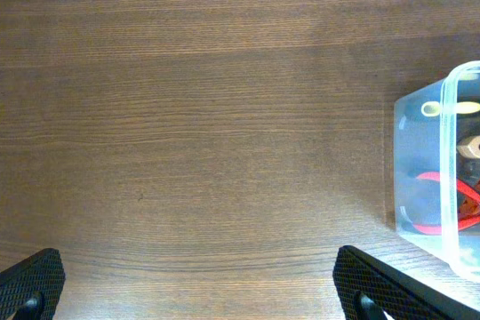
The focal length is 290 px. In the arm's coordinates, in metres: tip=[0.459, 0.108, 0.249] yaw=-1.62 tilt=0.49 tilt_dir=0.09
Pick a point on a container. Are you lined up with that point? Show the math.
Container: pixel (440, 114)
Where the gripper would land: (215, 194)
Error right in the image ~ 0.191 m
Error up in the image ~ 0.079 m
Image right, in the arm's axes = (cos(yaw), sin(yaw)) = (cos(-1.62), sin(-1.62)) = (-0.049, -0.999)
Image up, in the arm's axes = (-sin(yaw), cos(yaw)) = (0.999, -0.049)
Move = error right * image right + error up * image up = 0.191 * (-0.049, -0.999) + 0.079 * (0.999, -0.049) = (0.070, -0.195) m
Goal = tip + move = (0.459, 0.108) + (0.070, -0.195) = (0.529, -0.087) m
Length of the move = sqrt(0.070**2 + (-0.195)**2) = 0.207 m
Lined up (within 0.02 m)? 0.207 >= 0.02, so no
